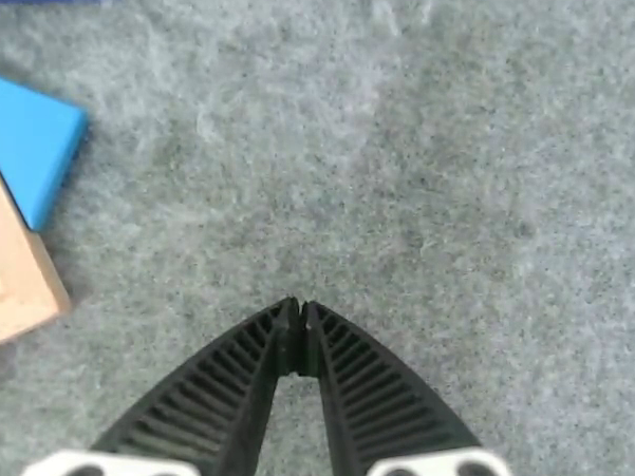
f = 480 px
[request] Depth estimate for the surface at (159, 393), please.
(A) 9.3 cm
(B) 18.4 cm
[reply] A
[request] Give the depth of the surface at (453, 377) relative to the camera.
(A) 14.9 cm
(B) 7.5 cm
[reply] A
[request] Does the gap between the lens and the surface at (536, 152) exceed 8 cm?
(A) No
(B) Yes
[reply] B
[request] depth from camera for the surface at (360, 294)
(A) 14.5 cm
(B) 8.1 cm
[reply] A
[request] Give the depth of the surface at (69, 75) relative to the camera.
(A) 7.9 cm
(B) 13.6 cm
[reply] B
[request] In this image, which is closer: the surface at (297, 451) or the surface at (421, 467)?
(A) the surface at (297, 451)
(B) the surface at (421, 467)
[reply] B
